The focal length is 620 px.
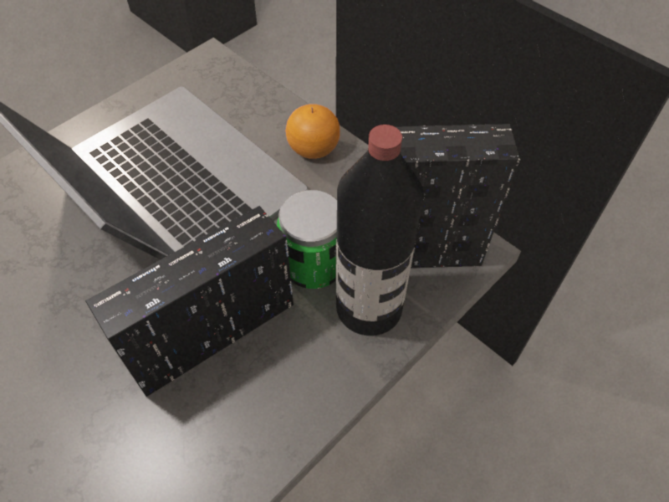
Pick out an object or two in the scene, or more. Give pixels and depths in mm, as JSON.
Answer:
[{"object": "jar", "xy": [310, 238], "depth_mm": 742}, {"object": "box", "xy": [459, 189], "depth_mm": 715}, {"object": "bottle", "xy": [376, 234], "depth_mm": 611}, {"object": "laptop", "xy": [160, 172], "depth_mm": 934}]

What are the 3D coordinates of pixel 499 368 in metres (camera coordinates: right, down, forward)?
(0.467, 0.332, 1.743)

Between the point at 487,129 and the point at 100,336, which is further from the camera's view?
the point at 100,336

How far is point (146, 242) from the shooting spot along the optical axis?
29.21 inches

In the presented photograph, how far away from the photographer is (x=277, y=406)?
29.08 inches

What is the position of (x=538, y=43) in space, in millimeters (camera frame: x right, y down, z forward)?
(346, -351, 1043)

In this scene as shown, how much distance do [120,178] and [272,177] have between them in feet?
0.745

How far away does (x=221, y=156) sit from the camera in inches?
37.52

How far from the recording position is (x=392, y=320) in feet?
2.546

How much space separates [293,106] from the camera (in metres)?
1.035

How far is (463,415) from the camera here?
1.666 meters

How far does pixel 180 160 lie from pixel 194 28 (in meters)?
1.650

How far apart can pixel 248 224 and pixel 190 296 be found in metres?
0.106

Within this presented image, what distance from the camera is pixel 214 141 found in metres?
0.971

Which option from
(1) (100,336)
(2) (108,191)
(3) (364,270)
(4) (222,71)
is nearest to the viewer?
(3) (364,270)

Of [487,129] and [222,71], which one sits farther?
[222,71]

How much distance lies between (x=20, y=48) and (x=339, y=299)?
2381 millimetres

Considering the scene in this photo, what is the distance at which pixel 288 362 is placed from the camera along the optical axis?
77.1 centimetres
